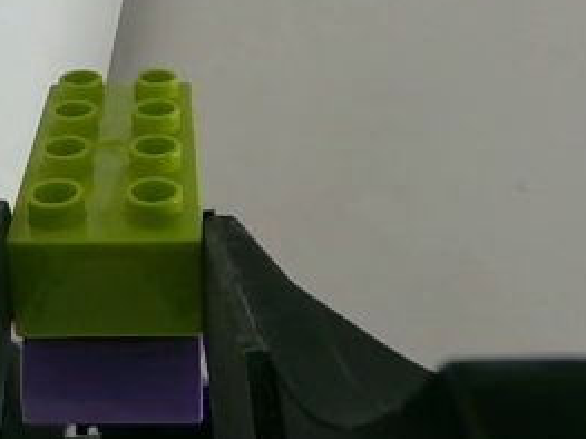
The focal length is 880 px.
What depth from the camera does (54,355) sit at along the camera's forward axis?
0.149 m

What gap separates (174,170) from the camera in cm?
15.3

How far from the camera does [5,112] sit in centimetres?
62.1

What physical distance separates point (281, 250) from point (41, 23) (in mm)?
365

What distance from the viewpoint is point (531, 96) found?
0.856m

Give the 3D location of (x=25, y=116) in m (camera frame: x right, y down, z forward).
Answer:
(-0.210, -0.080, 0.664)

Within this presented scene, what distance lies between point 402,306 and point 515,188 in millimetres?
158

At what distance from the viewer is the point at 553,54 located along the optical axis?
847 mm

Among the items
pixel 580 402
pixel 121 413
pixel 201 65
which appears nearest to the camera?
pixel 580 402

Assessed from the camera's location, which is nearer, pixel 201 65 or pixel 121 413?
pixel 121 413

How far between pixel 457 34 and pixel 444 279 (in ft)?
0.778

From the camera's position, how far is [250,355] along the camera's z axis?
85 mm

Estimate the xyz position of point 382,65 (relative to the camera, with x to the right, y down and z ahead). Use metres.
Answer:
(0.085, -0.151, 0.864)

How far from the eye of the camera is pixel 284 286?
0.348ft

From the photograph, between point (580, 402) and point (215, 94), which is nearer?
point (580, 402)

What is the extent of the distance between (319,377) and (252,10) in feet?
2.691

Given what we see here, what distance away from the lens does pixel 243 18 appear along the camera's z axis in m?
0.869

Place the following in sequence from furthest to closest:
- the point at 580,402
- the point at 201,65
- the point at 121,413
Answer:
the point at 201,65 → the point at 121,413 → the point at 580,402

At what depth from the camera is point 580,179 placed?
865 millimetres

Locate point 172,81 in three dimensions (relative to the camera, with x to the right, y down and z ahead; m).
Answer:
(-0.025, -0.028, 0.177)

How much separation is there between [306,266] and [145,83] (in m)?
0.737

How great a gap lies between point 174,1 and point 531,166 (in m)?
0.381

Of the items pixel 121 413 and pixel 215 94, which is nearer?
pixel 121 413
